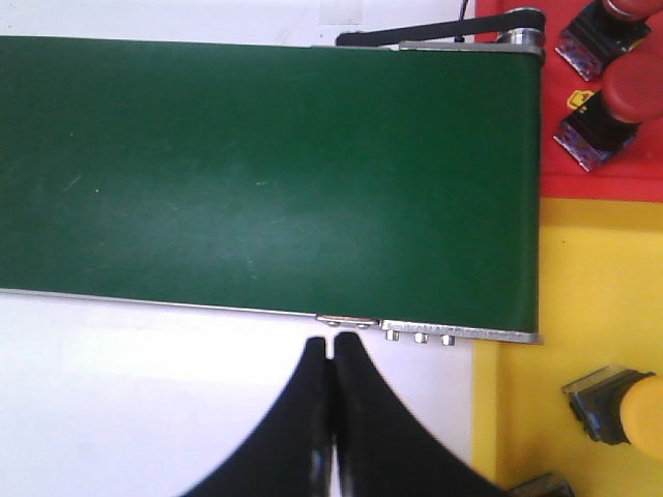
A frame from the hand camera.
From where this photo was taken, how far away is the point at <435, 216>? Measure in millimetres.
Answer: 266 millimetres
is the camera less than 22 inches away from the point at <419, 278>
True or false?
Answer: true
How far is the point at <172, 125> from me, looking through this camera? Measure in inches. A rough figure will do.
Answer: 11 inches
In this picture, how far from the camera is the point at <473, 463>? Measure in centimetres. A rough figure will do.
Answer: 28 centimetres
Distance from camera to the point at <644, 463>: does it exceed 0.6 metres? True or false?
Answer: false
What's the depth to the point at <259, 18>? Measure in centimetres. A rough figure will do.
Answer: 38 centimetres
